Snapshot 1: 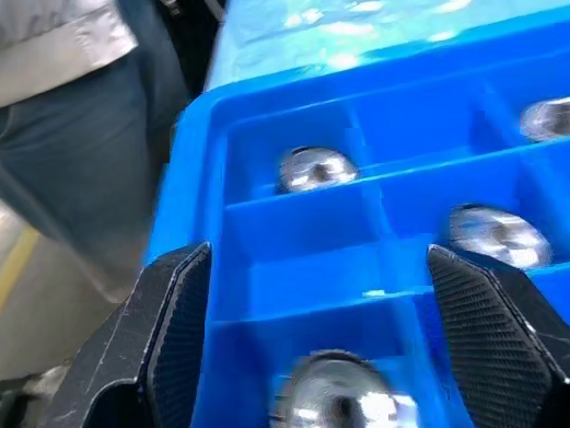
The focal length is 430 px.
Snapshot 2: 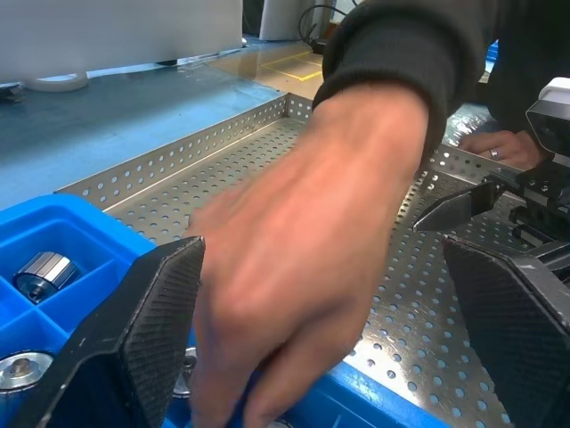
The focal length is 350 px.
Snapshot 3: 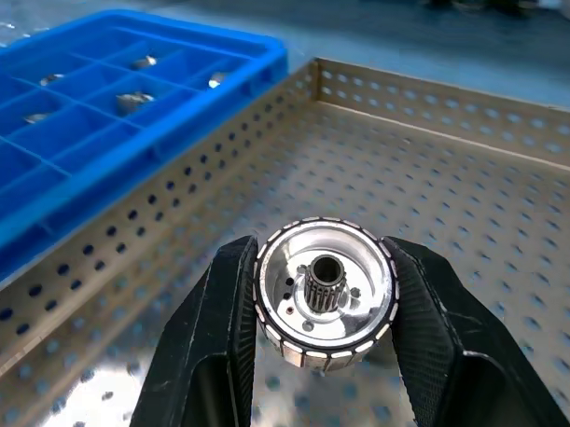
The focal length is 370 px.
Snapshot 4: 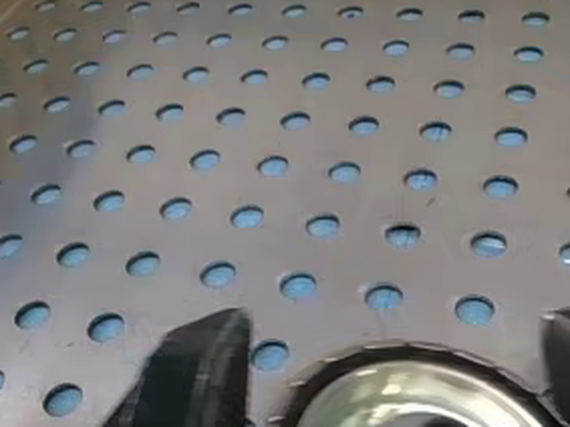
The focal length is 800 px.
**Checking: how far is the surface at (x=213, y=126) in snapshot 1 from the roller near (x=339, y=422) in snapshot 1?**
about 121 mm

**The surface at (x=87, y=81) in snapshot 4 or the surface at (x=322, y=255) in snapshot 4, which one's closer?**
the surface at (x=322, y=255) in snapshot 4

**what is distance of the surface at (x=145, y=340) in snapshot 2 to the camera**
about 67 mm

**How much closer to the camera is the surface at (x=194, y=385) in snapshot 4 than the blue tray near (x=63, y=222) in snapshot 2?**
160 mm

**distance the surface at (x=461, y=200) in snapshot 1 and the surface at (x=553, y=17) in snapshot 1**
about 84 mm

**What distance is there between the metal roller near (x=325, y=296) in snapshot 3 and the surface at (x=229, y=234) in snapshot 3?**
about 153 mm

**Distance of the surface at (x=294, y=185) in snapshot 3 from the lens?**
about 258 mm

